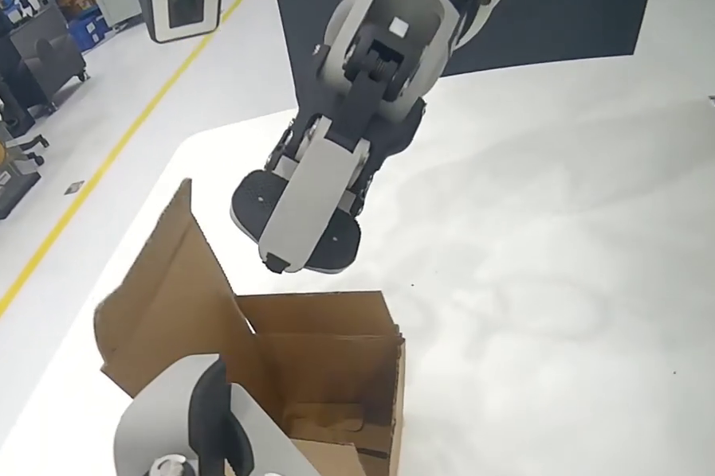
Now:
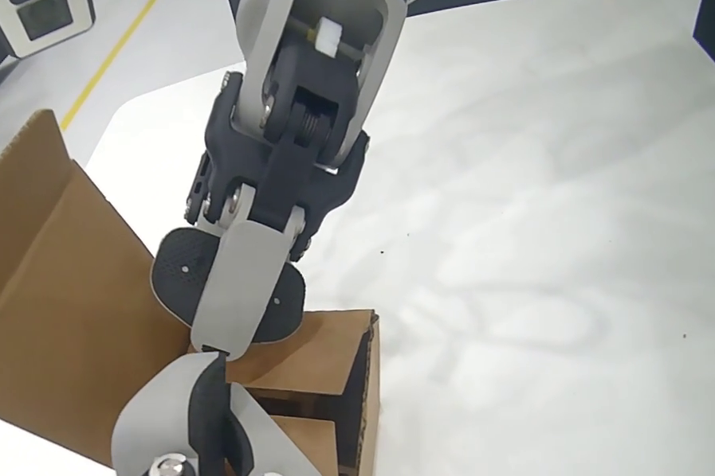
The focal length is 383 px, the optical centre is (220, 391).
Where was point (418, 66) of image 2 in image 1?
[459, 107]
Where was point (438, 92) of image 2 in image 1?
[475, 131]
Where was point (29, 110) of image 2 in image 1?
[88, 129]
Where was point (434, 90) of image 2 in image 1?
[471, 129]
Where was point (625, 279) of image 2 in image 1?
[630, 294]
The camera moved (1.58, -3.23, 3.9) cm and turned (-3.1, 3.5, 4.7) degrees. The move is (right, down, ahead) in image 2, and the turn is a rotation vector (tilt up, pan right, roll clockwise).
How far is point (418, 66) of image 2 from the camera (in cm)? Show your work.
Same point in image 1: (459, 107)
Lens distortion: too large to triangulate
Depth ≈ 33.2 cm
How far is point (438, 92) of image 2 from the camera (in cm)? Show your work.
Same point in image 1: (475, 131)
Lens distortion: too large to triangulate
Depth ≈ 30.7 cm
